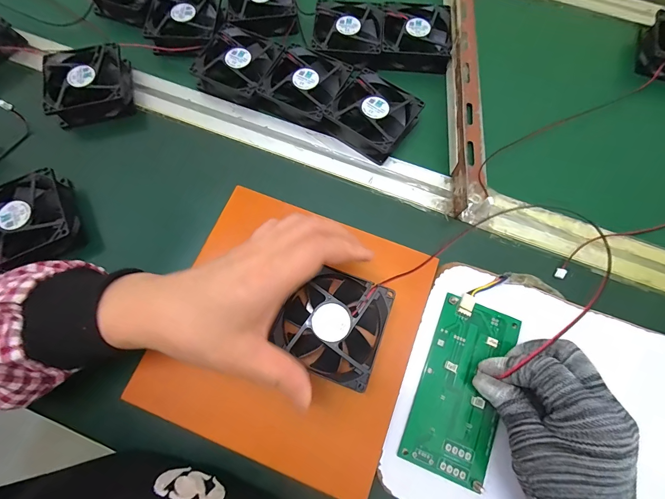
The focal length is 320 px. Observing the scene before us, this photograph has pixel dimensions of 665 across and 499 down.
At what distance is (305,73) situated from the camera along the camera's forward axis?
0.347 meters

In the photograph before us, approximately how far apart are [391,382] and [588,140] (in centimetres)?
44.5

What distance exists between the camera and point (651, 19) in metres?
0.388

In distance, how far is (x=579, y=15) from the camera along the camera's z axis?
1.350 feet

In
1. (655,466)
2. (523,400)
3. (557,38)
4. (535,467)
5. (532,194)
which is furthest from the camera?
(532,194)

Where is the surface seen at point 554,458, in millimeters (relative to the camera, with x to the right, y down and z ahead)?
(133, 125, 191)

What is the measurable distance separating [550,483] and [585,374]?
0.070 meters

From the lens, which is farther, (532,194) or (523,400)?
(532,194)

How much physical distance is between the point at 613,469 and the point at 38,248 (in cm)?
44.3

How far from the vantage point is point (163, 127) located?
38.7cm

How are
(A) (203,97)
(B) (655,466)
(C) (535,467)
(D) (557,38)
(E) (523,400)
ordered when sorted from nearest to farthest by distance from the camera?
(C) (535,467) → (E) (523,400) → (B) (655,466) → (A) (203,97) → (D) (557,38)

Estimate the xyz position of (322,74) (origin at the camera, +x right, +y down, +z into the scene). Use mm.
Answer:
(-11, -191, 350)

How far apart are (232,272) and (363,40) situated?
0.323m

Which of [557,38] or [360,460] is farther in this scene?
[557,38]

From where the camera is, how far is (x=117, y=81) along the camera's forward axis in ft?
1.116

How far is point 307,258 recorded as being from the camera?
203mm

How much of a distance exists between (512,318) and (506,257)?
6.7cm

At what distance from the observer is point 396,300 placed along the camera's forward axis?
0.274 metres

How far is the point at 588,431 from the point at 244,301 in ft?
0.697

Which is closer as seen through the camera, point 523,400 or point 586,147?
point 523,400

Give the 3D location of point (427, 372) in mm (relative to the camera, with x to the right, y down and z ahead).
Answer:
(78, 101, 262)

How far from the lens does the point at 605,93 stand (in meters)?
0.415

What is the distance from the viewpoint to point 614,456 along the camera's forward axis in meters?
0.176
